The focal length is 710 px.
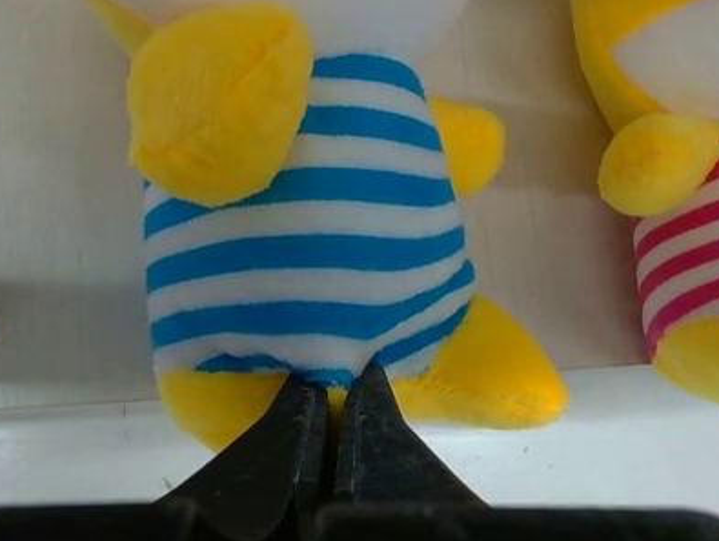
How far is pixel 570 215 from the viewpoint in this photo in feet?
0.819

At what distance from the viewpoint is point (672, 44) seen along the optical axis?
0.665 ft

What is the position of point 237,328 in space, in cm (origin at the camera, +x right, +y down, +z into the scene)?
(-2.2, 1.1, 13.1)

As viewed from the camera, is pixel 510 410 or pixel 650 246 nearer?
pixel 510 410

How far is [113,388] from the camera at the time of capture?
18.2 centimetres

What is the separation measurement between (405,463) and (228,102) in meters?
0.062

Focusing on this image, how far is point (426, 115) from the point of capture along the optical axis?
0.497 ft

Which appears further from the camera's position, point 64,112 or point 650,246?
point 650,246

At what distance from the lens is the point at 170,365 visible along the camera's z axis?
13.9 cm

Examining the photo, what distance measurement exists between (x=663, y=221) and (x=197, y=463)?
0.173m

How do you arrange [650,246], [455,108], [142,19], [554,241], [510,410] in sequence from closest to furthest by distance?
[142,19]
[510,410]
[455,108]
[650,246]
[554,241]

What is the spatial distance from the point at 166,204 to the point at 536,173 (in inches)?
5.86

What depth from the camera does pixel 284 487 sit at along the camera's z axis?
0.081m

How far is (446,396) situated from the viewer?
15.7 centimetres

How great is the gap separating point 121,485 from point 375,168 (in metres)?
0.160

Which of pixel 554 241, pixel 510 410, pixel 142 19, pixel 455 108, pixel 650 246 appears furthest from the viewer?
pixel 554 241

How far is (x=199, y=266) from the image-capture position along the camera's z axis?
134 millimetres

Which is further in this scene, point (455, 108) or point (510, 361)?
point (455, 108)

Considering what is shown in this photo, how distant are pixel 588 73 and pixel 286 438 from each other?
17.9cm

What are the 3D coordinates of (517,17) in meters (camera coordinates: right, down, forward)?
(0.057, -0.091, 0.260)

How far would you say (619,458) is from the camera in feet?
1.031

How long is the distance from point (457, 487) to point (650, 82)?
0.549ft

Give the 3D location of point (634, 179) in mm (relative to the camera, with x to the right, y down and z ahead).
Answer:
(75, -25, 195)
